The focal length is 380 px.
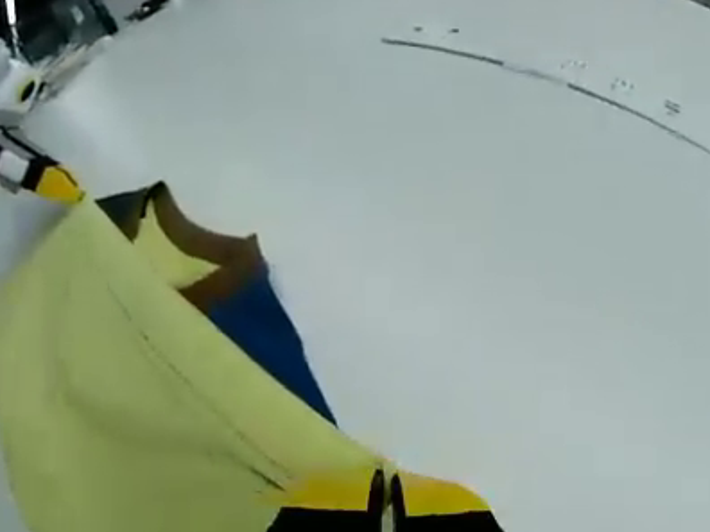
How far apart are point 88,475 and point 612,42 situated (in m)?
0.516

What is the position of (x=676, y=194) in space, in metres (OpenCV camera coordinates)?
(0.175, -0.046, 0.152)

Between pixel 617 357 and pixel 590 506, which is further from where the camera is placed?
pixel 617 357

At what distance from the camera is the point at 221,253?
0.192 metres

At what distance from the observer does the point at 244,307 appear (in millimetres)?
167

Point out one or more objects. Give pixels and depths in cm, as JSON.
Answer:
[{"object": "thin pale strip", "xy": [542, 72], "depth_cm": 23.6}, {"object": "dark blue panel", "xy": [269, 341], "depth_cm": 15.6}, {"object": "garment", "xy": [126, 396], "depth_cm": 15.7}, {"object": "table", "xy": [590, 271], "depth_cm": 14.2}, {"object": "brown collar", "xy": [207, 240], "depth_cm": 20.2}]

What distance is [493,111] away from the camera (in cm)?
21.6

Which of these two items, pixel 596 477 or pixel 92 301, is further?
pixel 92 301

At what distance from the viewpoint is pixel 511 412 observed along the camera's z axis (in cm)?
12.0

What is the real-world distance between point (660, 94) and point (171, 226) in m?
0.367

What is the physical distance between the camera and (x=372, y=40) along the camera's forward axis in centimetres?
32.0

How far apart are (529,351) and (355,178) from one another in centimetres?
12.9

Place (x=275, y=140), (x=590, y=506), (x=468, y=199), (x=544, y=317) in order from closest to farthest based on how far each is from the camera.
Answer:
1. (x=590, y=506)
2. (x=544, y=317)
3. (x=468, y=199)
4. (x=275, y=140)

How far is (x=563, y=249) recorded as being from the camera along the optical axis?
0.497 ft

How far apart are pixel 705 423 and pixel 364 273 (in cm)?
16.4

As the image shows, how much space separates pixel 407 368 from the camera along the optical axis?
14.0cm

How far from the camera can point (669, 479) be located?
0.283ft

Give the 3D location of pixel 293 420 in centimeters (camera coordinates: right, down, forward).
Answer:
(-2.4, 5.6, 13.1)
